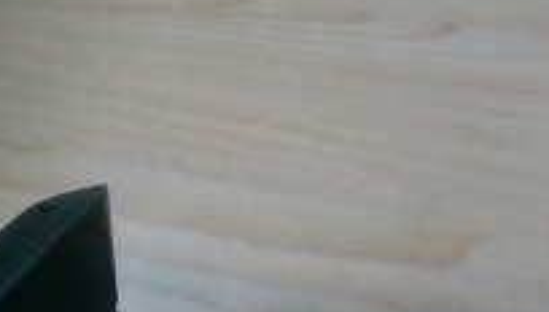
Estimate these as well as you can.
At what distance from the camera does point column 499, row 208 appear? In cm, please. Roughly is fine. 16 cm, roughly.
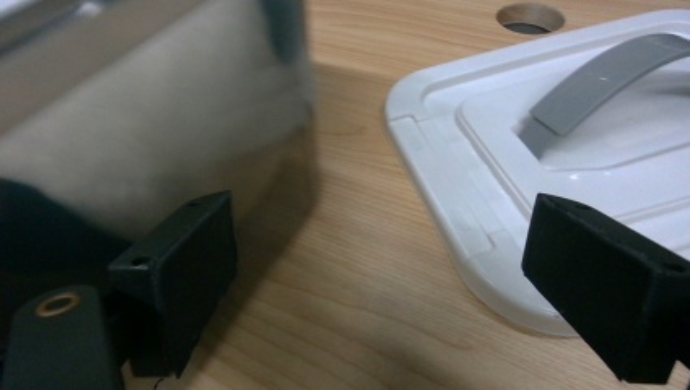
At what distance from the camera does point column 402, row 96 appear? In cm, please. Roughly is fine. 21 cm, roughly.
